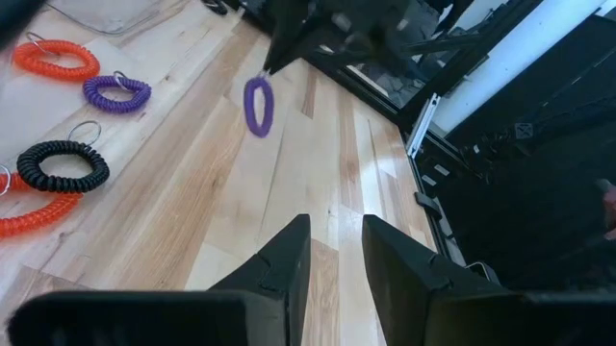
[INFO] the orange keychain seen at (29, 54) lateral offset from the jaws: Left 23.6 cm.
[INFO] remaining fingertip advance to the black coil seen at (45, 183): 7.2 cm.
[INFO] required fingertip move to reach the purple keychain seen at (99, 82): Left 19.6 cm / up 4.0 cm / forward 18.6 cm.
